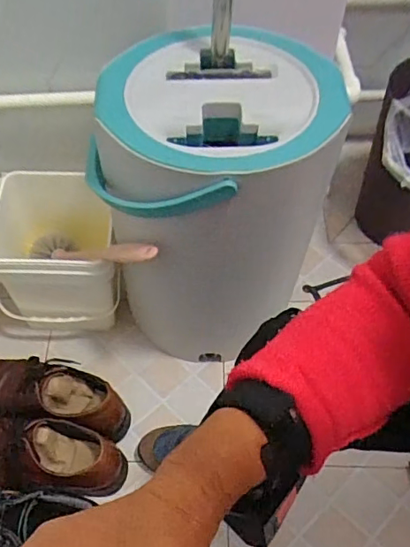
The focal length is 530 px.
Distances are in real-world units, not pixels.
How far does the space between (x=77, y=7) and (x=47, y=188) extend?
0.847ft

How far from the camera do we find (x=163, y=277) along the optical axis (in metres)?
0.738

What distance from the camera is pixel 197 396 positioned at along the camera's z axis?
0.820 meters

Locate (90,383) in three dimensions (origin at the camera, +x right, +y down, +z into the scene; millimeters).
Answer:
(-175, 168, 786)

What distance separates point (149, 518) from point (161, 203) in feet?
1.291

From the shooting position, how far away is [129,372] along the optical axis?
0.867 m

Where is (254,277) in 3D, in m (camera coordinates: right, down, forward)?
(0.070, 0.008, 0.762)

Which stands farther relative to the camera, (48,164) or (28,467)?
(48,164)

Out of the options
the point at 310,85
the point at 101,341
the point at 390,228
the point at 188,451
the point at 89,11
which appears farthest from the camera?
the point at 390,228

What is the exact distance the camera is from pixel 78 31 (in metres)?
0.851

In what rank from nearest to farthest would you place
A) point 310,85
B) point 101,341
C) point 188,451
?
1. point 188,451
2. point 310,85
3. point 101,341

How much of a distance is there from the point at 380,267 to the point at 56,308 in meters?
0.605

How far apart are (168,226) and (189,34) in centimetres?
24.7

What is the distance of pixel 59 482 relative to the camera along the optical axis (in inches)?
27.53

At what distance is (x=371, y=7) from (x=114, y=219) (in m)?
0.681

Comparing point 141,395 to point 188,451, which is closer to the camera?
point 188,451

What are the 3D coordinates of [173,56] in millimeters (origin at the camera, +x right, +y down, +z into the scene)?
(-39, -254, 660)

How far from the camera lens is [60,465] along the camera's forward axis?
70.4 centimetres

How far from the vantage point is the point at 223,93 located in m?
0.629

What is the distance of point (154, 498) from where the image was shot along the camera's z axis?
24.5cm

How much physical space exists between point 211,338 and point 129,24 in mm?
480

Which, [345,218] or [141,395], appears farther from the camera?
[345,218]

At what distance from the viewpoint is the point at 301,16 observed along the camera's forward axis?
0.791 m
